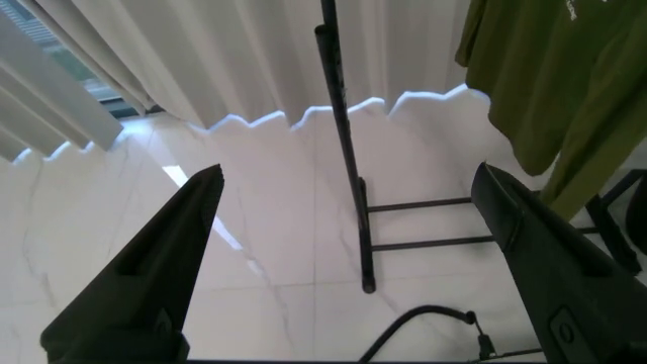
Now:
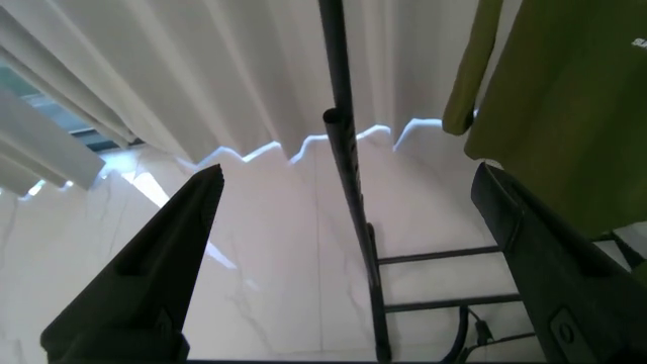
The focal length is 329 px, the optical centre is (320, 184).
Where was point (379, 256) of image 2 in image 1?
[369, 205]
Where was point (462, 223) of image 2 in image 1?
[445, 180]
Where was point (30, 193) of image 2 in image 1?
[55, 154]
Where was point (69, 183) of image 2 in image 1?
[91, 144]
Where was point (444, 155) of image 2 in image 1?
[432, 123]
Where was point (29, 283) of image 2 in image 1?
[54, 229]
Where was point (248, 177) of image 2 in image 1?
[253, 141]
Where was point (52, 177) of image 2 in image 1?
[75, 138]
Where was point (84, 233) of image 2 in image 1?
[103, 187]
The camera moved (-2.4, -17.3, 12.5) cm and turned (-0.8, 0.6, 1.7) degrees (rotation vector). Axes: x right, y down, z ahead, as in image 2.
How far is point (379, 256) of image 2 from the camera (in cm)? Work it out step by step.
In image 1: (369, 205)
Lens distortion: small
With the camera's turn undone = (369, 205) rotated by (0.8, -0.6, -1.7) degrees = (366, 199)
Shift in y = 199 − 256 = -57 px
Pixels from centre = 199 − 184 = 15 px
Depth = (focal length × move down − pixels from centre × move ahead) ÷ shift = (329 × (-17.3) − 15 × 12.5) ÷ (-57) = (-5691.7 − 187.5) ÷ (-57) = -5879.2 ÷ (-57) = 103.1 cm
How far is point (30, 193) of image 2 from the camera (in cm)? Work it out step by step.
In image 1: (55, 154)
Lens distortion: small
With the camera's turn undone = (55, 154) rotated by (0.8, -0.6, -1.7) degrees = (48, 157)
Shift in y = 157 − 193 = -36 px
Pixels from centre = 157 − 184 = -27 px
Depth = (focal length × move down − pixels from centre × move ahead) ÷ shift = (329 × (-17.3) − (-27) × 12.5) ÷ (-36) = (-5691.7 − (-337.5)) ÷ (-36) = -5354.2 ÷ (-36) = 148.7 cm
